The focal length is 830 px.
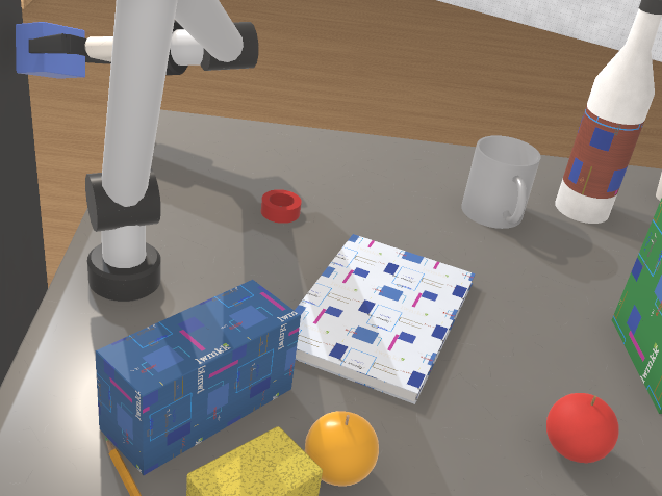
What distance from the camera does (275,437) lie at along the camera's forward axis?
697 millimetres

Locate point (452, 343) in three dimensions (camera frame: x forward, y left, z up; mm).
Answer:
(890, -130, -103)

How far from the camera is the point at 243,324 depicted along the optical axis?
72.9 centimetres

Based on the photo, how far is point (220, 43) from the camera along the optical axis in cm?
90.9

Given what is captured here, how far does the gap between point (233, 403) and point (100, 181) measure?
26.0 centimetres

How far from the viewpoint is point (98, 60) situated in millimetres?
1183

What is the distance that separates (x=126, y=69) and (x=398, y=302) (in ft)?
1.299

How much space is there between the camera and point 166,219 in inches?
40.18

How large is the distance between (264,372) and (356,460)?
0.125 metres

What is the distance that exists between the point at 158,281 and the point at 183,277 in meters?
0.037

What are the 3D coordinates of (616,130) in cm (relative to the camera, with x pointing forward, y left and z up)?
(106.3, -36.5, 15.0)

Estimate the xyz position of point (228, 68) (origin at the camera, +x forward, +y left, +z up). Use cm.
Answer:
(106.3, 13.0, 22.9)

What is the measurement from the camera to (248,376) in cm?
73.7

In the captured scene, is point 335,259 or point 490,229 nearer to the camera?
point 335,259

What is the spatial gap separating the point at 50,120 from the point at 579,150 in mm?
1854

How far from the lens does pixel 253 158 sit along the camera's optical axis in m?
1.176

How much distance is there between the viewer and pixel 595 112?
1.070 metres

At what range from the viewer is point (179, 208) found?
1.046m

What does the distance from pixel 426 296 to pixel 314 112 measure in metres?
1.933
